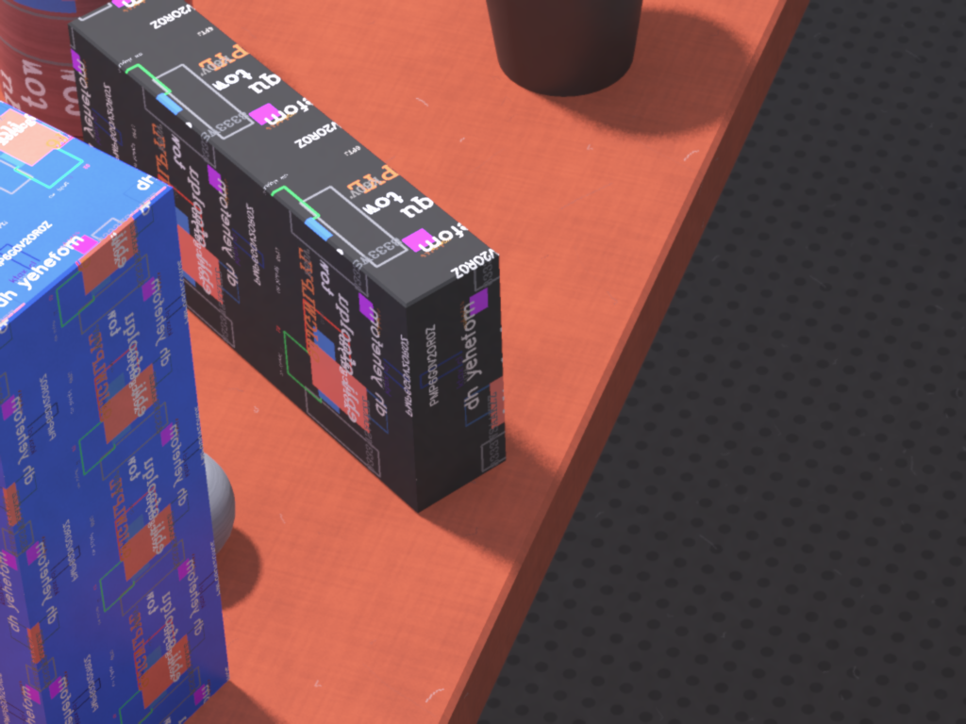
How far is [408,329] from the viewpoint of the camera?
3.533 ft

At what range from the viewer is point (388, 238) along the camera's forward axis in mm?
1092

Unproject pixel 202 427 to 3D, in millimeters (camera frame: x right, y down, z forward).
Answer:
(-90, 21, 1163)

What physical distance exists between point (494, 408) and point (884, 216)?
50.62 inches

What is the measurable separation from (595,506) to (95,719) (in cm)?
118.3

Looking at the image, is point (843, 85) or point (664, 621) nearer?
point (664, 621)

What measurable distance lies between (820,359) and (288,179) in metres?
1.207

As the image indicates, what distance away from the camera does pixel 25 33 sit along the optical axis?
1234 mm

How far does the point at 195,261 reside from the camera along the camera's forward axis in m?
1.179

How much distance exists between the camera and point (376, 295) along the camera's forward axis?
3.550 ft

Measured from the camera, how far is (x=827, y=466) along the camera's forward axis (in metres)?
2.219

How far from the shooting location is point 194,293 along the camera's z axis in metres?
1.192

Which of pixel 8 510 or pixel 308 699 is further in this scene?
pixel 308 699

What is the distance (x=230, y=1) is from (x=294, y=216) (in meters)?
0.238

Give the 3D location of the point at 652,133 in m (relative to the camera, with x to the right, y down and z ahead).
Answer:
(0.059, -0.080, 1.261)

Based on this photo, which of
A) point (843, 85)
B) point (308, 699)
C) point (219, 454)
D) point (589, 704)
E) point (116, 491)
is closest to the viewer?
point (116, 491)

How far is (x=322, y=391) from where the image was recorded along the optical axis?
3.762ft

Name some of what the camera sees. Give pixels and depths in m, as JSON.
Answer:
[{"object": "box", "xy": [306, 247], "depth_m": 1.106}]
